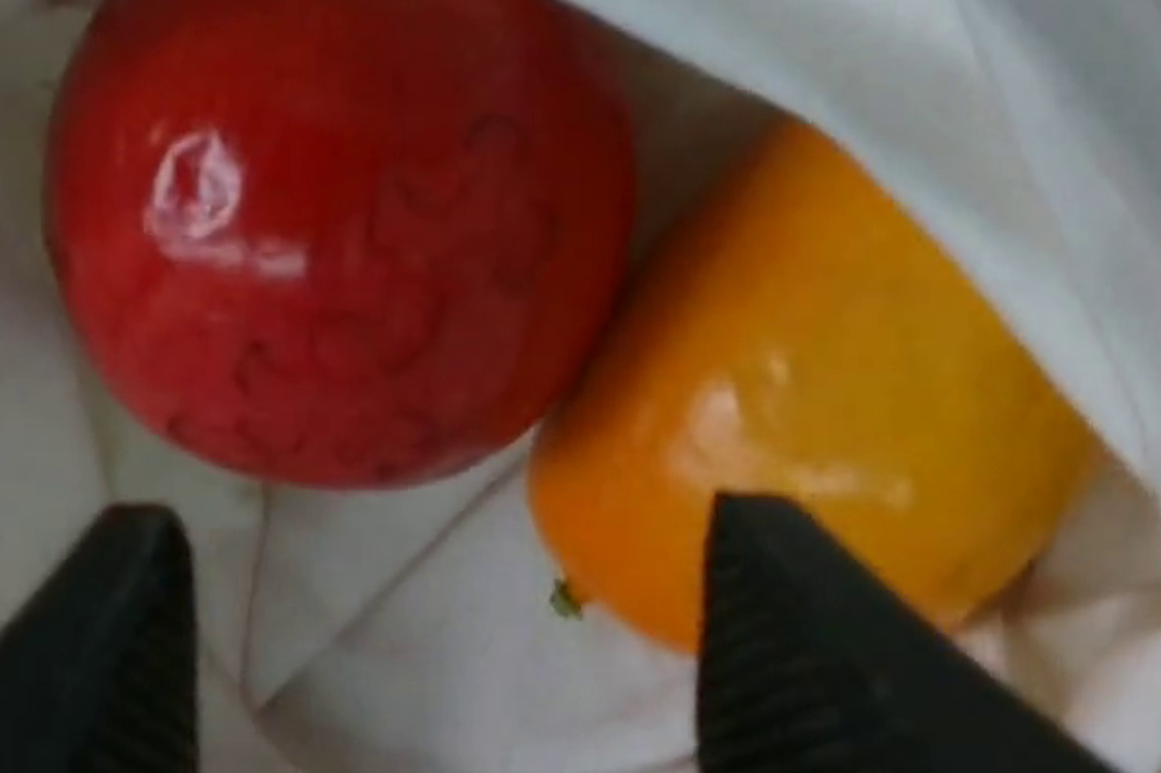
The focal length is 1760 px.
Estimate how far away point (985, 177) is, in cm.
17.2
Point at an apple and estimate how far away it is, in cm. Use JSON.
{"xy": [336, 208], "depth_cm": 19.5}
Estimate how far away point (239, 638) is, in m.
0.268
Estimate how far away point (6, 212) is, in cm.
21.3
